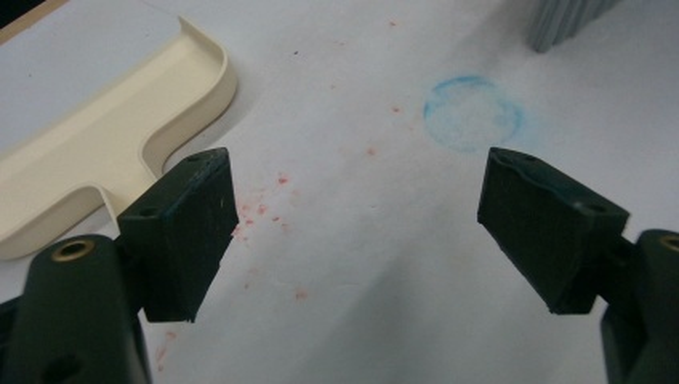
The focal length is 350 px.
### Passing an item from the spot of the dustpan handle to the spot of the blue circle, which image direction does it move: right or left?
right

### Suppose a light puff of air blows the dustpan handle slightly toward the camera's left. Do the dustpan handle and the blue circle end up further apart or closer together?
further apart

